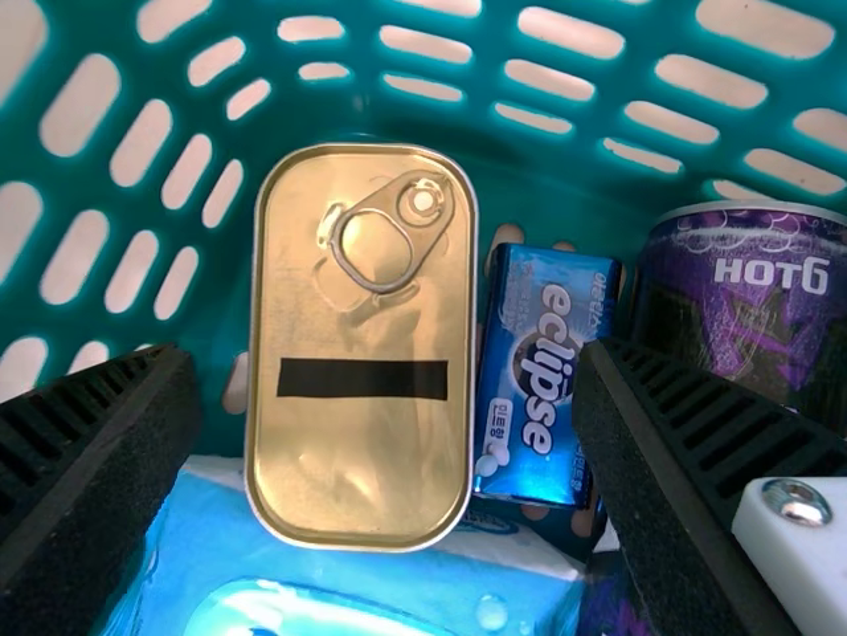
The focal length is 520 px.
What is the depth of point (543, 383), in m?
0.155
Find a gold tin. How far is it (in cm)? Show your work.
Location: (356, 457)
Endpoints: (356, 550), (367, 143)
Apparent span = √((367 - 356)² + (550 - 143)²) = 407 px
Physical span ≈ 10.2 cm
Distance from the camera = focal length × physical span / apparent span = 520 × 10.2 / 407 = 13.0 cm
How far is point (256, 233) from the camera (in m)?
0.132
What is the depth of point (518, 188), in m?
0.176
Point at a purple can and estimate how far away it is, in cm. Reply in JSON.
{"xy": [740, 300], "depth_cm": 12.7}
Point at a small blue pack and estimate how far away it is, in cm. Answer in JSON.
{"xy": [536, 371], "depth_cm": 15.6}
